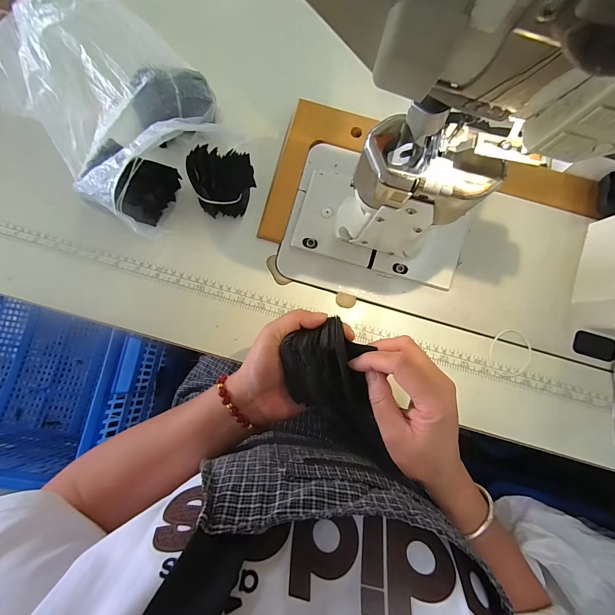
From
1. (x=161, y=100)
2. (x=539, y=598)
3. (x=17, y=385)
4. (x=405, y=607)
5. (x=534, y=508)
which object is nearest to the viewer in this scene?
(x=405, y=607)

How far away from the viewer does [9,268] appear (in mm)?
375

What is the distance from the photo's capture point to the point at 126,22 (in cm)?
39.5

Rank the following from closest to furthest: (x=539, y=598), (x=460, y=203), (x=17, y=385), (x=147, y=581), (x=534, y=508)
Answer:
(x=147, y=581) < (x=460, y=203) < (x=539, y=598) < (x=534, y=508) < (x=17, y=385)

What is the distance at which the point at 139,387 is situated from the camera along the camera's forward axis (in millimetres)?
686

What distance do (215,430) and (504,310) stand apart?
35.9 centimetres

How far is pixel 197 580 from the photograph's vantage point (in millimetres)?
166

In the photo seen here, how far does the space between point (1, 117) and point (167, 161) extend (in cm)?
20.9

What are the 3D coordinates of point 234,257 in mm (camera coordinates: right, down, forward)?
(-90, -62, 394)

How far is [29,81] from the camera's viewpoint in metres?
0.36

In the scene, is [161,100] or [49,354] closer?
[161,100]

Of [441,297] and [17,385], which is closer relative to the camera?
[441,297]

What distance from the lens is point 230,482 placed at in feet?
0.72

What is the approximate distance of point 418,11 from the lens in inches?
3.82

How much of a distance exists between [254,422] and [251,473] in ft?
0.23

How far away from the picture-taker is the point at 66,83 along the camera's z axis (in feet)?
1.21

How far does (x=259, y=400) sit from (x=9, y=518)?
204 mm

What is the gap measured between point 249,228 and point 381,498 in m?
0.32

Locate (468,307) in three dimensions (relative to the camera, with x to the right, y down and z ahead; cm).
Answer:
(19.7, 0.0, 39.2)

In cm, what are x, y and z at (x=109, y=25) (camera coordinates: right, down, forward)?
(-23.4, -33.4, 37.9)

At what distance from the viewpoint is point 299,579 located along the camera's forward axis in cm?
18.3

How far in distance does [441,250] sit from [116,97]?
0.41 metres

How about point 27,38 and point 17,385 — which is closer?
point 27,38
